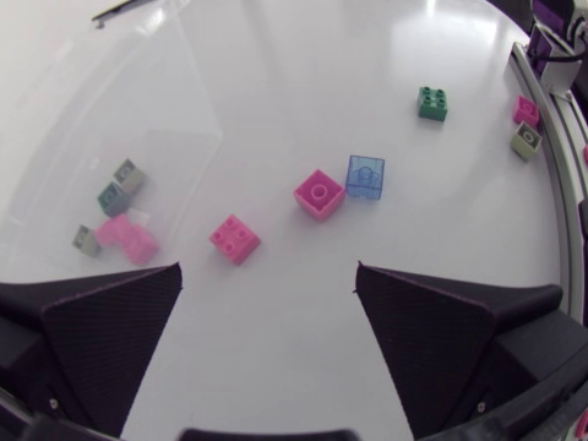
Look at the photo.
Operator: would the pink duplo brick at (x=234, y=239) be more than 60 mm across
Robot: no
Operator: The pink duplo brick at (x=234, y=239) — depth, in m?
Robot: 0.233
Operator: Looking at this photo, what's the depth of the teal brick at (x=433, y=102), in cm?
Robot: 24.7
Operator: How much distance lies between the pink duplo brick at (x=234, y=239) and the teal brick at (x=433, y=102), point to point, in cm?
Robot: 24.8
